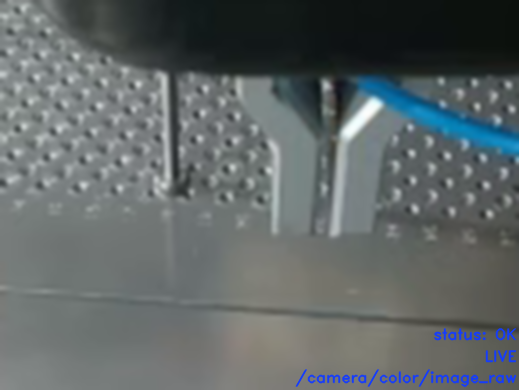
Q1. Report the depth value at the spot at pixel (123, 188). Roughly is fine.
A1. About 23 inches.

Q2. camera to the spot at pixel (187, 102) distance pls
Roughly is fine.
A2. About 25 inches.

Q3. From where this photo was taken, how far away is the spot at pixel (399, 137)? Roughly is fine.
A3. About 25 inches.

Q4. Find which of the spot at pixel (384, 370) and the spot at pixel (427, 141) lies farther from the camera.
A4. The spot at pixel (427, 141).

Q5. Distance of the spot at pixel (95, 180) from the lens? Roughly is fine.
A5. About 23 inches.

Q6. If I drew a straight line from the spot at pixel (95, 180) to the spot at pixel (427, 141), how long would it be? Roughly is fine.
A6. About 7 inches.

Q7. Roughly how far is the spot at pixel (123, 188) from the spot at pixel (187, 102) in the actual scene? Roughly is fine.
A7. About 3 inches.

